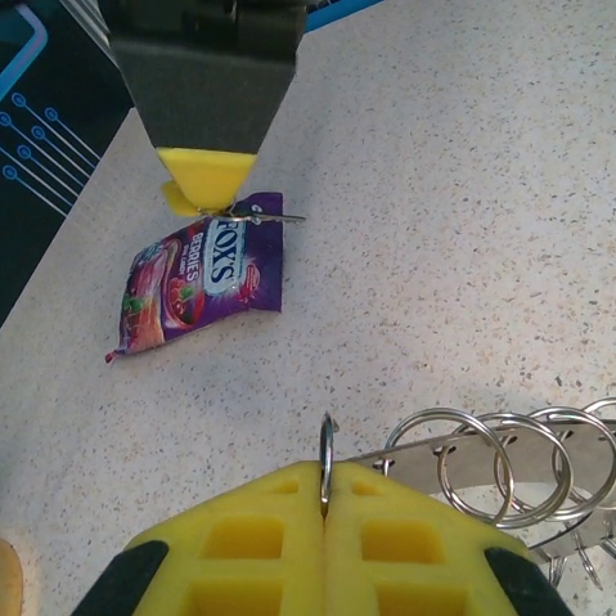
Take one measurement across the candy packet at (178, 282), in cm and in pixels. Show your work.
Real size ≈ 14.7 cm
Edges: (122, 300), (281, 252)
Size in the image = sqrt((281 - 122)^2 + (300 - 252)^2) = 166 px
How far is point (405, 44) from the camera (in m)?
0.495
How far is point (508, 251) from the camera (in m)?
0.307
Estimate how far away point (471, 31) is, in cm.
45.2
